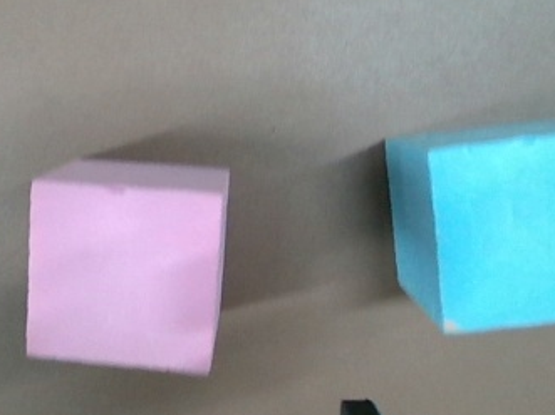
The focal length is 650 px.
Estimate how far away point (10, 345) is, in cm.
27.9
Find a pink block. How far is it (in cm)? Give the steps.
Pixel: (126, 263)
Opposite edges: (29, 258), (221, 272)
Size in the image = sqrt((221 - 29)^2 + (272 - 258)^2) = 193 px
Real size: about 6.2 cm
Distance = focal length * real size / size in the image = 650 * 6.2 / 193 = 20.9 cm
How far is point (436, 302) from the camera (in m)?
0.21
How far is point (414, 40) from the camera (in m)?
0.25
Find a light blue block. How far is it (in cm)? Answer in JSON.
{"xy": [517, 218], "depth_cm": 19.6}
